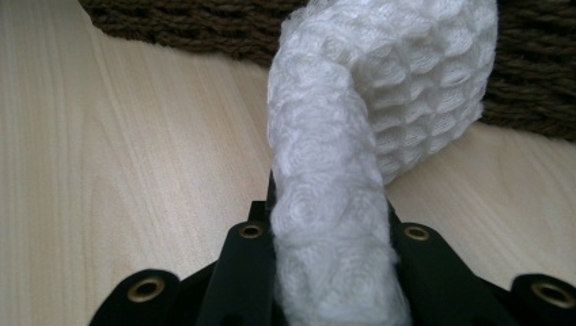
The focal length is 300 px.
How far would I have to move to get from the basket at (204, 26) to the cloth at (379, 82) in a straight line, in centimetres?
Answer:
roughly 10.0 centimeters
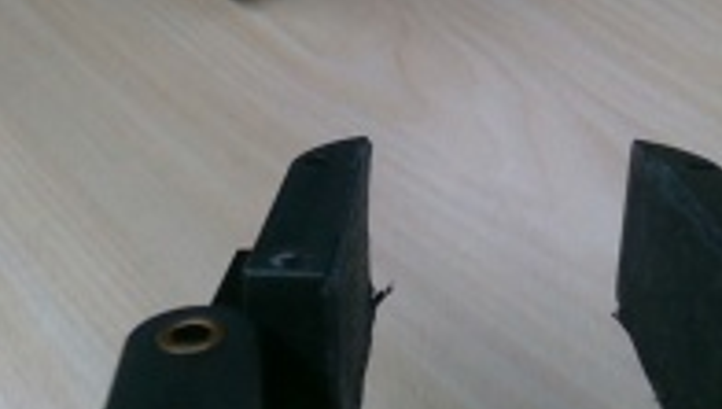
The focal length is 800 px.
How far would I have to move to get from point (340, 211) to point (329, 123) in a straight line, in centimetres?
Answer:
roughly 11.7 centimeters
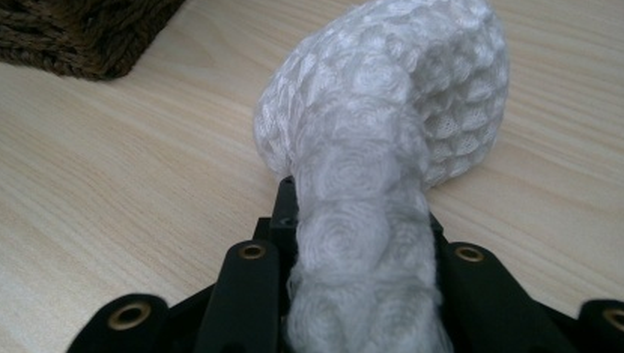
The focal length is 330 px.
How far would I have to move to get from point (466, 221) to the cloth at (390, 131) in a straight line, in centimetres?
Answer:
roughly 7.7 centimeters
